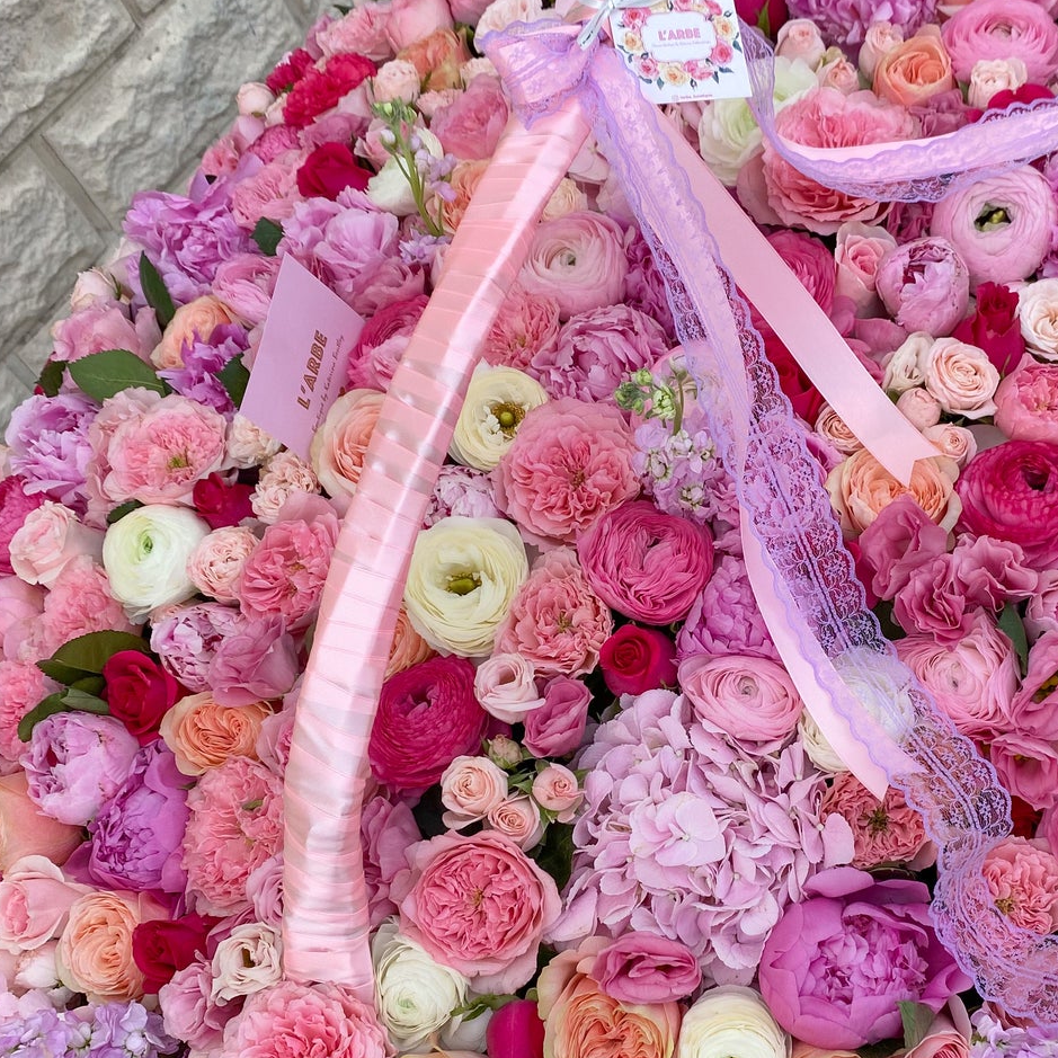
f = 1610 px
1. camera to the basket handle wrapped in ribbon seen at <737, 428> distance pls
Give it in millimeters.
720
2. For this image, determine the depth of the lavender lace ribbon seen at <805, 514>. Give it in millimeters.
711
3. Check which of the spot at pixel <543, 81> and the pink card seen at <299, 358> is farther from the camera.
pink card seen at <299, 358>
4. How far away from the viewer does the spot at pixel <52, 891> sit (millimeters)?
764
